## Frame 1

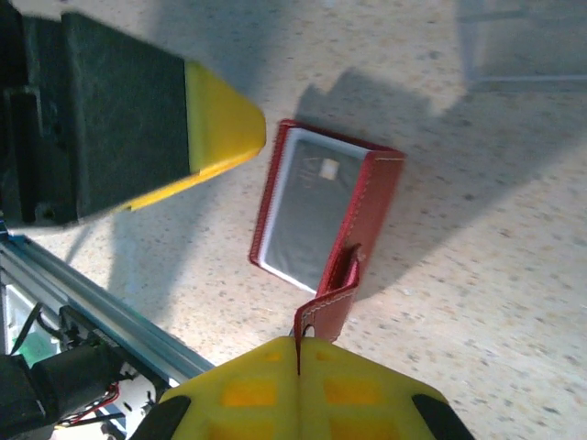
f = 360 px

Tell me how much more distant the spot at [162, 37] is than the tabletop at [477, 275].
10.7 centimeters
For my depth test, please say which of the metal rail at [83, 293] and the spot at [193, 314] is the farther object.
the metal rail at [83, 293]
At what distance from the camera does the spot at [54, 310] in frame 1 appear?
48.4 centimeters
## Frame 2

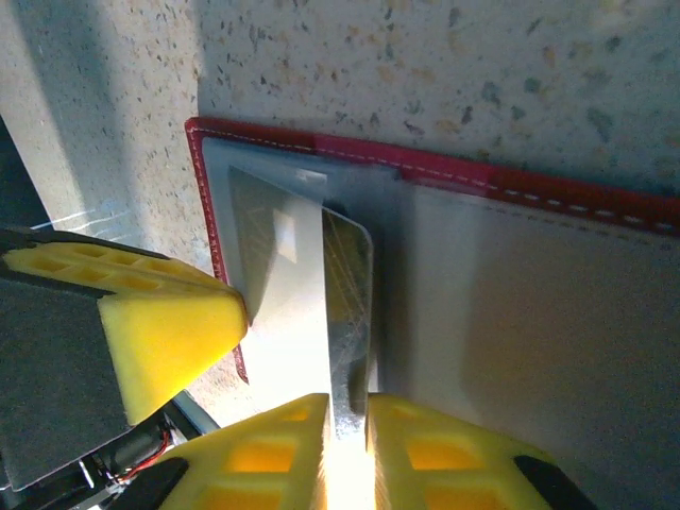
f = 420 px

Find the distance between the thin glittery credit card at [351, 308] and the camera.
9.2 centimeters
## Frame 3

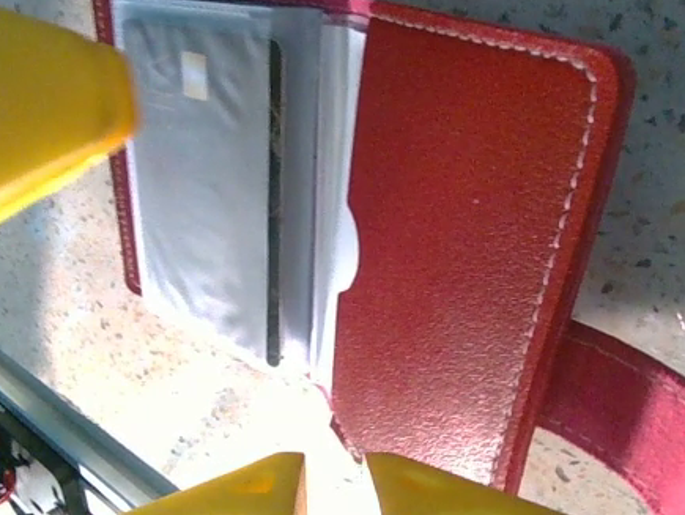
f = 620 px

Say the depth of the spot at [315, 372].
16.4 centimeters
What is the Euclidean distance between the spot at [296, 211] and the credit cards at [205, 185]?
3.0 centimeters
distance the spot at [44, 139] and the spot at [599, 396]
10.4 centimeters
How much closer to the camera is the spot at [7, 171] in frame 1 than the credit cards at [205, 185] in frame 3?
5.9 centimeters
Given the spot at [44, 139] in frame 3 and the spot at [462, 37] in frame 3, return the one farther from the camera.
the spot at [462, 37] in frame 3
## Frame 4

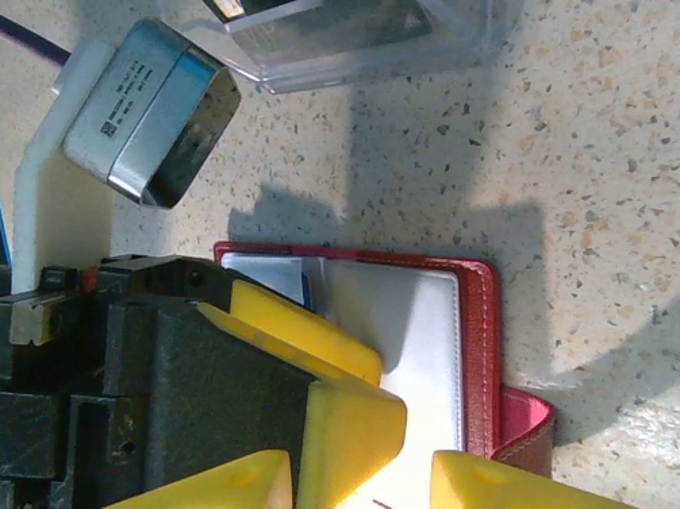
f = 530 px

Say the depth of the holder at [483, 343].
16.1 centimeters
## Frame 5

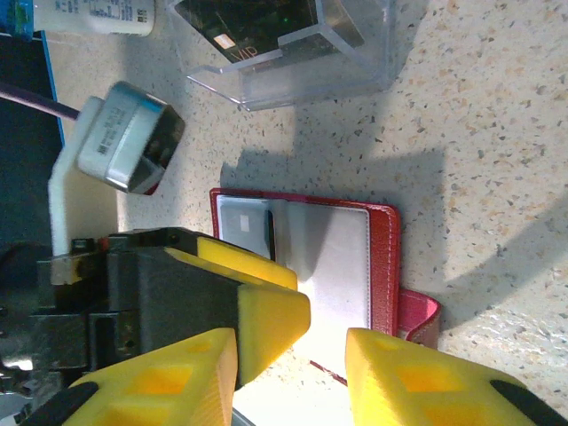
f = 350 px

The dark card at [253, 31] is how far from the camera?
17.2 centimeters
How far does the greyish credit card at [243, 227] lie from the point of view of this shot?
23.1 centimeters
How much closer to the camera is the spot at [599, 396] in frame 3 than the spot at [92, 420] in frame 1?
29.0 centimeters
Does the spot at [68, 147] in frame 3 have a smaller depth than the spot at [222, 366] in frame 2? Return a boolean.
true
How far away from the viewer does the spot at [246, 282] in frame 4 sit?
19.1 centimeters
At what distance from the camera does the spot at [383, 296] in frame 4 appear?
19.0 centimeters
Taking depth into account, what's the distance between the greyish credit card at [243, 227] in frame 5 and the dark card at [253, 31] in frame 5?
11.6 centimeters
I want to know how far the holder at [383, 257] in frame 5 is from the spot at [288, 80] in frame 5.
11.1 centimeters
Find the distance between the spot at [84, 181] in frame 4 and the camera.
14.6 centimeters
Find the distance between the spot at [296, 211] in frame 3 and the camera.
14.6 centimeters
